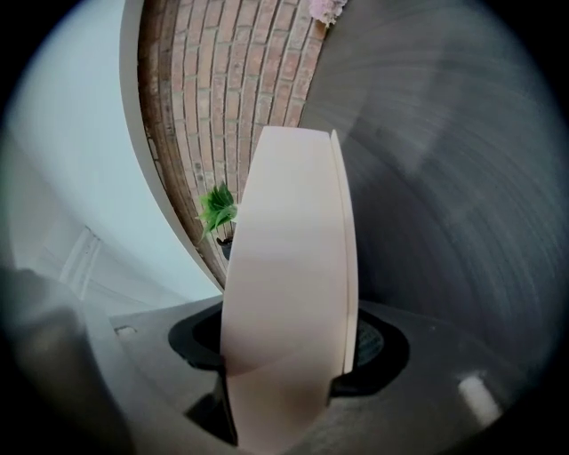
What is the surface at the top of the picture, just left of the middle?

A brick wall

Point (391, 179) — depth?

107mm from the camera.

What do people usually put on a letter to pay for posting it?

A postage stamp

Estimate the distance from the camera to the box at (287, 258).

Maybe 66mm.

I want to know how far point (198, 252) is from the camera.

Its depth is about 1260mm.

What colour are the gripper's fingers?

The gripper's fingers are black.

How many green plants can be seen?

There is one green plant.

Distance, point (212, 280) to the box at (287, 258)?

I'd say 2077mm.

